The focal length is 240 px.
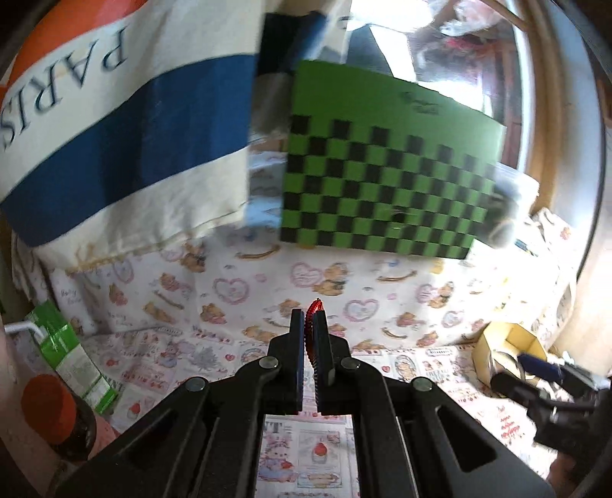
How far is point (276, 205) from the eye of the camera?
0.792 ft

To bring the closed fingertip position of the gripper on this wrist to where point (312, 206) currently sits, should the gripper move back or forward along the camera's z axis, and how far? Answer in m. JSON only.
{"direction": "forward", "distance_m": 0.030}

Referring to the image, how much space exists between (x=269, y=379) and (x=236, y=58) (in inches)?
6.53

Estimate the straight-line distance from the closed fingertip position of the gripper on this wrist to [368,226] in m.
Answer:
0.08

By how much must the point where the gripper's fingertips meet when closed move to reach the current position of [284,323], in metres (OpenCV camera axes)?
(-0.021, 0.035, 0.107)

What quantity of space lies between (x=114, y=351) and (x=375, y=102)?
0.37 metres

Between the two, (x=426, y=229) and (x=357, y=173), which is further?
(x=426, y=229)

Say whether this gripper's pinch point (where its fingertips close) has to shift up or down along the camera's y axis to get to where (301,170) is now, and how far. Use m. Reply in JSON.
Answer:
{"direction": "up", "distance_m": 0.091}

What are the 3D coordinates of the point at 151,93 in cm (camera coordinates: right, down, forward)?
(-8.9, -9.4, 9.0)

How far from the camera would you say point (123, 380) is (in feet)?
0.55

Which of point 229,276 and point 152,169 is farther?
point 229,276

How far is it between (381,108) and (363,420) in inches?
6.34

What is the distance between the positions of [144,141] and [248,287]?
0.16 metres

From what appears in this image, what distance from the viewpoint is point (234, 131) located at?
0.12 m

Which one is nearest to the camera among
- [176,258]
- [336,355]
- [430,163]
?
[336,355]

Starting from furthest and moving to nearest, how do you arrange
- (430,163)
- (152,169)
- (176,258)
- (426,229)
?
1. (176,258)
2. (426,229)
3. (430,163)
4. (152,169)

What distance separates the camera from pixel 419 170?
0.473 ft

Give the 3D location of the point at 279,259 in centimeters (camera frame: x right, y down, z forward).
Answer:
(-2.2, 0.3, 20.4)

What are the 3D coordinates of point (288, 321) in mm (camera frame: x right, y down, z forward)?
(-16, 68, 236)

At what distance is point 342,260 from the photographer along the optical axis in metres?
0.20

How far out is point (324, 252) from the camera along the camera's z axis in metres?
0.20

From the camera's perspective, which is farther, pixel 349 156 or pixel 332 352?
pixel 349 156

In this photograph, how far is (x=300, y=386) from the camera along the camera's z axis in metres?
0.07

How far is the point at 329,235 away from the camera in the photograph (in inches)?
6.75

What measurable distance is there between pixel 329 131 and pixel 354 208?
0.06 meters

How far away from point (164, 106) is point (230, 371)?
0.772ft

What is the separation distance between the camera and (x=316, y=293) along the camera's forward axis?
0.22 m
